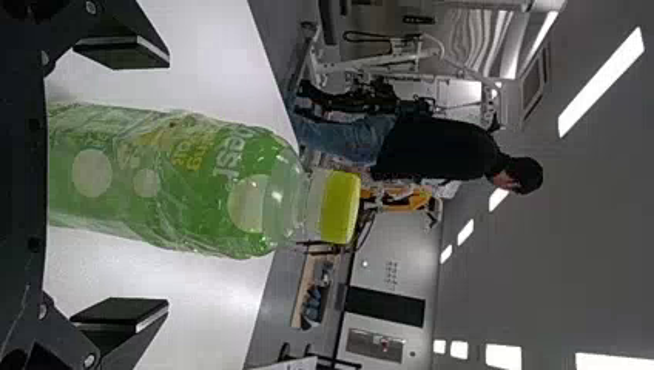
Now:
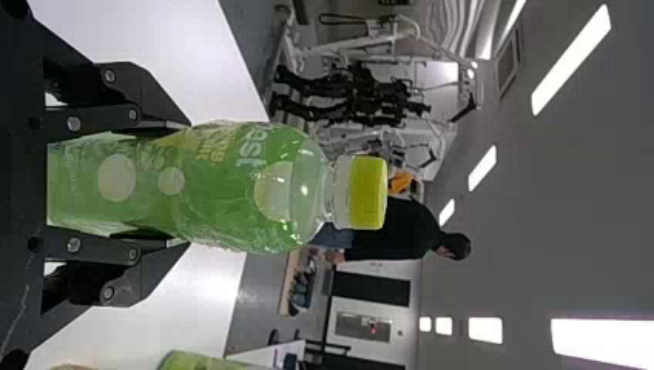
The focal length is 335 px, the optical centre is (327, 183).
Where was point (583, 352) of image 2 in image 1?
out of view
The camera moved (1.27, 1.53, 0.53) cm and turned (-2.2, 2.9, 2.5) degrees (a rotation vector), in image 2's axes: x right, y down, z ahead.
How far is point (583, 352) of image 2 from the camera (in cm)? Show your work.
Same point in image 1: out of view, so can't triangulate
Depth by eye ≈ 254.4 cm
